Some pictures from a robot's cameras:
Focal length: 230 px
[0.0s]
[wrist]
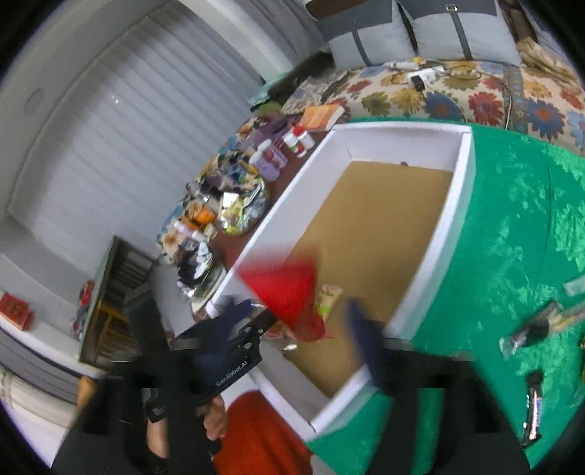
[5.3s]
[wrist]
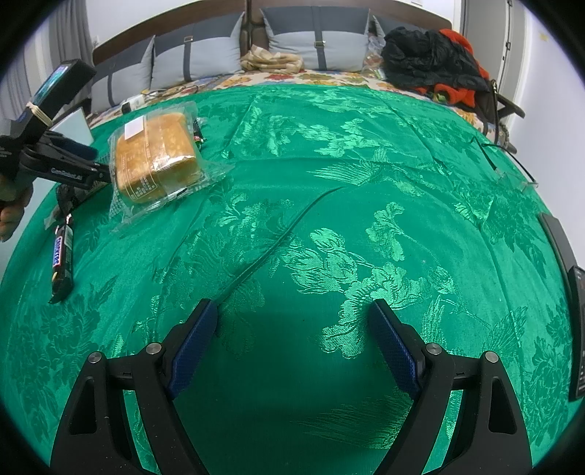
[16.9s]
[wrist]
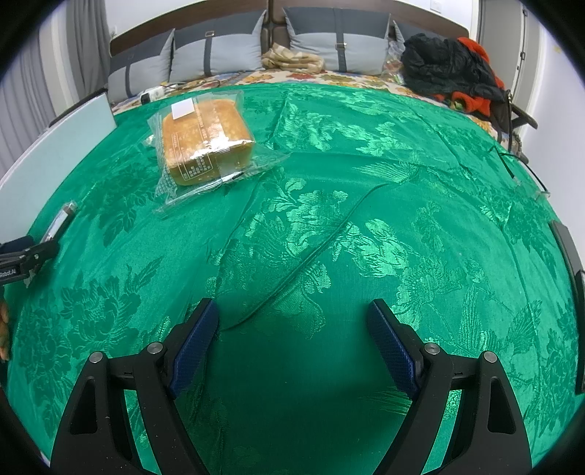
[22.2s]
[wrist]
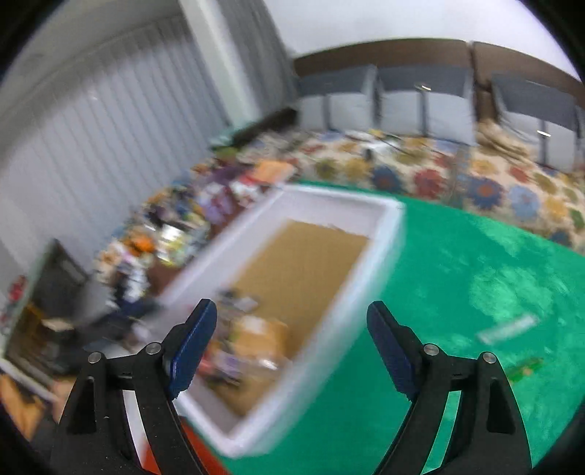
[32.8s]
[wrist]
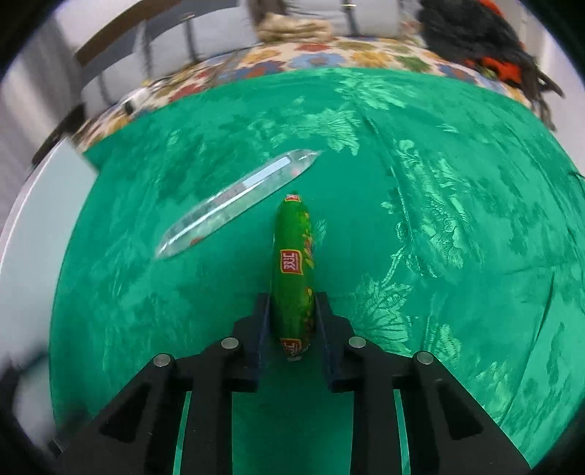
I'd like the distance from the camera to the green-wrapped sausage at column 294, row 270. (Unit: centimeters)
11.7

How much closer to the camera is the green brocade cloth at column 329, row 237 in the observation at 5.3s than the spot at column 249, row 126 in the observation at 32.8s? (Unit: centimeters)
8.4

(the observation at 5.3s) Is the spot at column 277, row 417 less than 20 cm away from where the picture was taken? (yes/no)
yes

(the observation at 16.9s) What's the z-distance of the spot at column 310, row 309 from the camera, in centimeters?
11.4

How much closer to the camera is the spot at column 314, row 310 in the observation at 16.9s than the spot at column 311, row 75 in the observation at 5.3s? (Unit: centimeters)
65.9

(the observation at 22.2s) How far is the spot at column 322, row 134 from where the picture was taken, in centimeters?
127.0

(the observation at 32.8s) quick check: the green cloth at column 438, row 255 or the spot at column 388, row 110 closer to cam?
green cloth at column 438, row 255

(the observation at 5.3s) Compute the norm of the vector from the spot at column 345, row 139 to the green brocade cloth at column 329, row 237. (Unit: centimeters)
14.0

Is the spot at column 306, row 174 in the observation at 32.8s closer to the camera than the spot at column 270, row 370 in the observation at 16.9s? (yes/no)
no

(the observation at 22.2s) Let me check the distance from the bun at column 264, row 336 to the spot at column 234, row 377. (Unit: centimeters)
9.7

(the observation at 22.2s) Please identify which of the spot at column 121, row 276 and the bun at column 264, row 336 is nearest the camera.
bun at column 264, row 336

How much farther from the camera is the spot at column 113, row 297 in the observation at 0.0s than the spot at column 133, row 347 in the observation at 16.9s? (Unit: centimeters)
216.3

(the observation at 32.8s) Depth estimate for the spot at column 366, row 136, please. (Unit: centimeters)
18.8

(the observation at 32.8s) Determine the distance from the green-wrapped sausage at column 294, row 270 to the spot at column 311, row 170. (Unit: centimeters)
9.7

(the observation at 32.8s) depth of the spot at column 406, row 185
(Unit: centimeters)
15.6

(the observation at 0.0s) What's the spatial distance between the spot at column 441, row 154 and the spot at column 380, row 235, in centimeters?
18.7

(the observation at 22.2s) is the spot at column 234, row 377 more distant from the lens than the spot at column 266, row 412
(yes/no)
yes

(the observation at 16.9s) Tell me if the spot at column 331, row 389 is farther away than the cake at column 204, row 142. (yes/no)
no

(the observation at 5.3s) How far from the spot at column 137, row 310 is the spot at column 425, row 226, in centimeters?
20.2

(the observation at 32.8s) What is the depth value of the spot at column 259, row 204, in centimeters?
17.1

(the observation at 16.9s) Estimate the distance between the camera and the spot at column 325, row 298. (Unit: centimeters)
11.8

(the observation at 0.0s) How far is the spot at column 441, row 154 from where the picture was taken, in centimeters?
30.6

